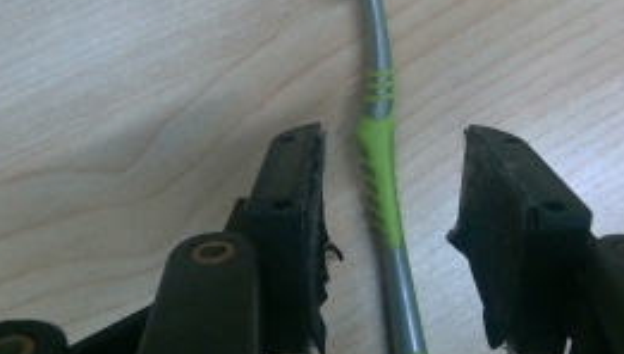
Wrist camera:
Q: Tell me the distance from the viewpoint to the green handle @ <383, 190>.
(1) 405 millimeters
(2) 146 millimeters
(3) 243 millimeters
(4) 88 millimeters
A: (2)
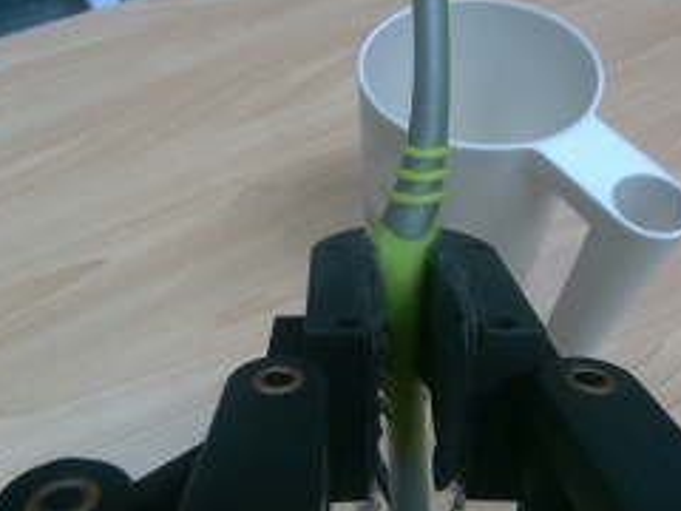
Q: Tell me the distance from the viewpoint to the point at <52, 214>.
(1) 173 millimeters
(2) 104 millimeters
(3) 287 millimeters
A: (3)
